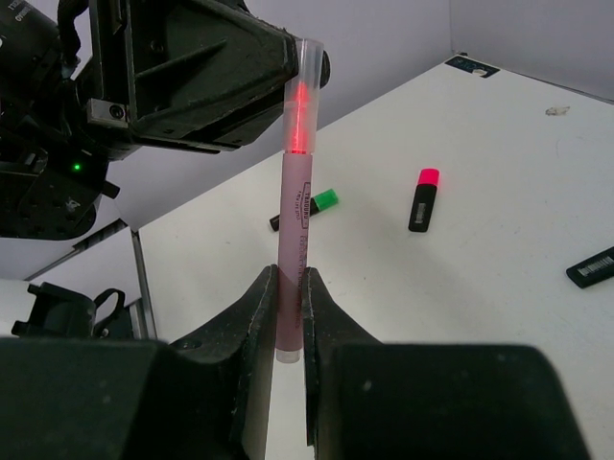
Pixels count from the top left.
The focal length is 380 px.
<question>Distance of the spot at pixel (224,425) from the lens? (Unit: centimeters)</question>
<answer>~6.2 centimeters</answer>
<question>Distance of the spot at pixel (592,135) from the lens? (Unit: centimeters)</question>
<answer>~49.3 centimeters</answer>
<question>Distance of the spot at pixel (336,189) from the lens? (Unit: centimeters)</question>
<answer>~57.6 centimeters</answer>
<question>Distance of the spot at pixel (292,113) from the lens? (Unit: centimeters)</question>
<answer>~13.3 centimeters</answer>
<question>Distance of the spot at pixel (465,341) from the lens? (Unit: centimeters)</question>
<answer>~36.6 centimeters</answer>
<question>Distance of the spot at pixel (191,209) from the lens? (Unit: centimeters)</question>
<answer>~65.8 centimeters</answer>
